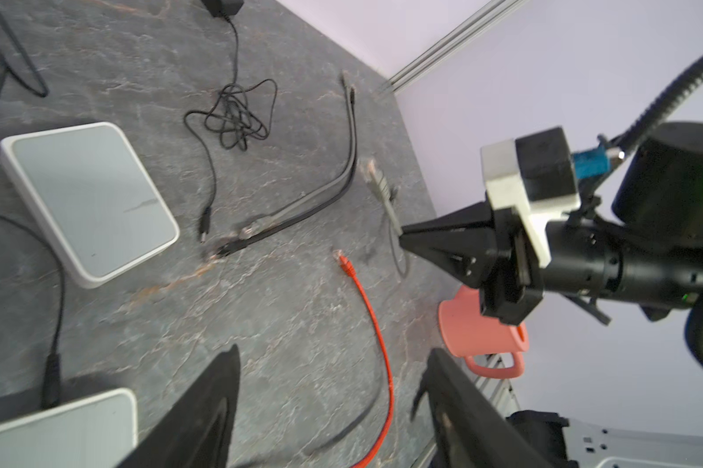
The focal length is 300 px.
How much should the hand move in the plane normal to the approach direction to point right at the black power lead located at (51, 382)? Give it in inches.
6.1 to the left, 3.0 down
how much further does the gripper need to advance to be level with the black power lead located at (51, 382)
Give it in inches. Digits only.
1.9
